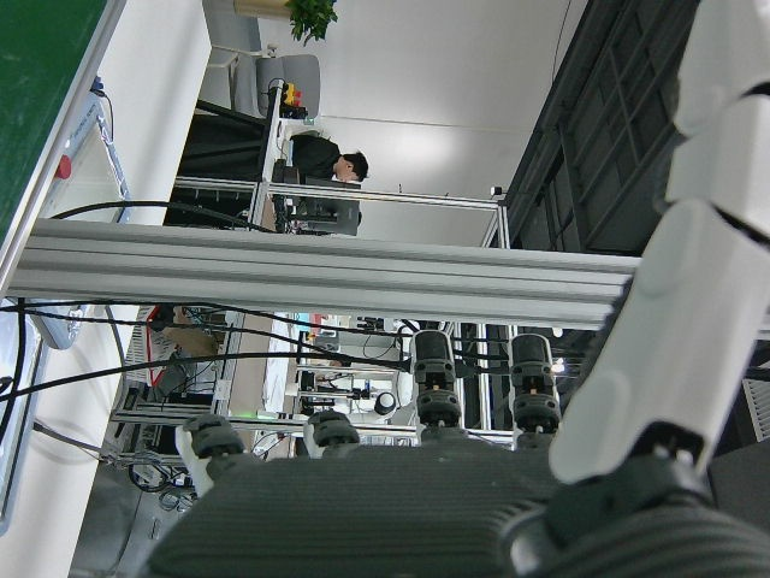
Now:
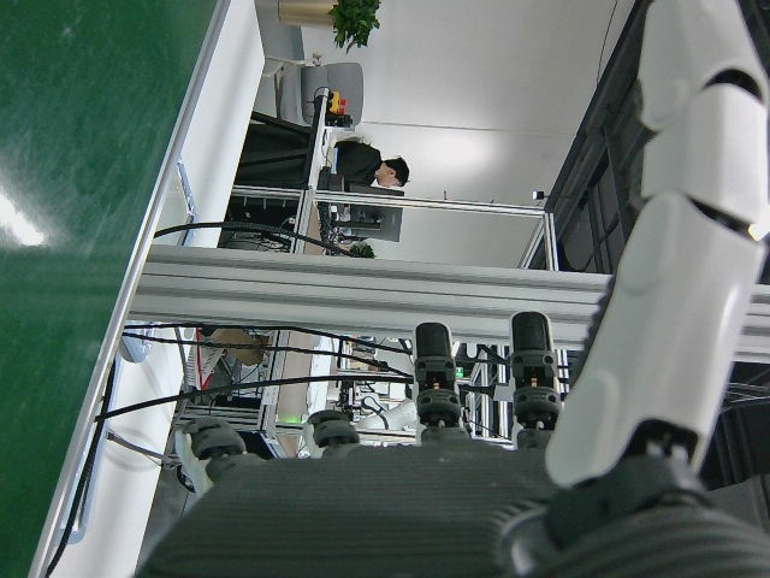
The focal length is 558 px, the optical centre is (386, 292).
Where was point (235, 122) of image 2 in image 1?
[178, 108]
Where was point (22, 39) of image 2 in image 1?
out of view
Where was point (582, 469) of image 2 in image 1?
moved
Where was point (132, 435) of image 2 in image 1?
[64, 426]
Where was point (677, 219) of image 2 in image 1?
moved
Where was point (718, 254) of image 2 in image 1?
moved
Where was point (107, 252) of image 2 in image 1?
out of view
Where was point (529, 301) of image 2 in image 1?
[447, 276]
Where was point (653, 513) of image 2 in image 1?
on the gripper
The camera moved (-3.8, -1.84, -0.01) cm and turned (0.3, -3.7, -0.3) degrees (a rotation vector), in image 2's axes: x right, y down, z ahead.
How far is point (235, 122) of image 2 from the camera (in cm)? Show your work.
In image 1: (178, 108)
Lens distortion: small
With the camera's turn undone = (178, 108) rotated by (-0.3, 3.7, 0.3) degrees = (219, 114)
Shift in x = 219 − 235 = -16 px
Pixels from centre = 219 − 386 = -167 px
Depth = (focal length × move right − pixels from centre × move ahead) ÷ shift = (558 × (-3.8) − (-167) × (-0.01)) ÷ (-16) = (-2120.4 − 1.67) ÷ (-16) = -2122.07 ÷ (-16) = 132.6 cm
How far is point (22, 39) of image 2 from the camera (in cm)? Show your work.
In image 1: out of view, so can't triangulate
Depth by eye ≈ 20.7 cm
